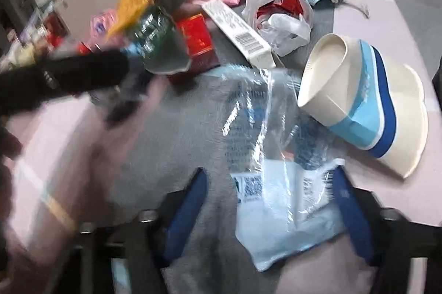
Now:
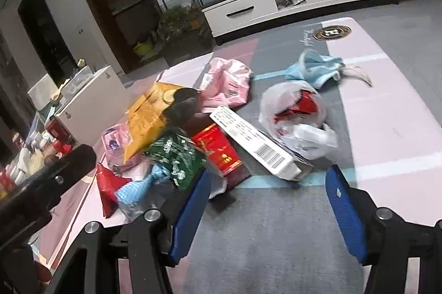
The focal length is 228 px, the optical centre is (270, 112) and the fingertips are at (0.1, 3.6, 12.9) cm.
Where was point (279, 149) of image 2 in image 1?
[260, 38]
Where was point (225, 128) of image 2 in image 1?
[212, 16]
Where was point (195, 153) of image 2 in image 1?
[168, 27]
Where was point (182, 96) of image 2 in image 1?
out of view
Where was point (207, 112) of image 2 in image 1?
[198, 4]
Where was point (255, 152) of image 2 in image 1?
[235, 37]
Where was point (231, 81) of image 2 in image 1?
out of view
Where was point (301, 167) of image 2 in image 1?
[275, 61]
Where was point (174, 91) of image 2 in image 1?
out of view
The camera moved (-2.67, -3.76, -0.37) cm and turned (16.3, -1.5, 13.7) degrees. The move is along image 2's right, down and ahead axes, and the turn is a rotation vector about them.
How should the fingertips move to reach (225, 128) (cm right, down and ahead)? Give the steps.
Match in image 1: (212, 16)
Lens distortion: too large to triangulate
Depth by eye: about 24.5 cm
Right of the camera: about -5.0 cm
Down from the camera: about 1.8 cm
Offset = (right, down, depth) - fingertips = (-5.0, 1.8, 24.5) - (0.1, 3.6, 12.9) = (-5.1, -1.8, 11.6) cm
Is that point where the fingertips would close? no
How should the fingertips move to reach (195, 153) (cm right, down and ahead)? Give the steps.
Match in image 1: (168, 27)
Lens distortion: too large to triangulate
Depth by eye: about 19.1 cm
Right of the camera: about -6.7 cm
Down from the camera: about 3.6 cm
Offset = (right, down, depth) - fingertips = (-6.7, 3.6, 19.1) - (0.1, 3.6, 12.9) = (-6.8, 0.0, 6.2) cm
Is that point where the fingertips would close? no
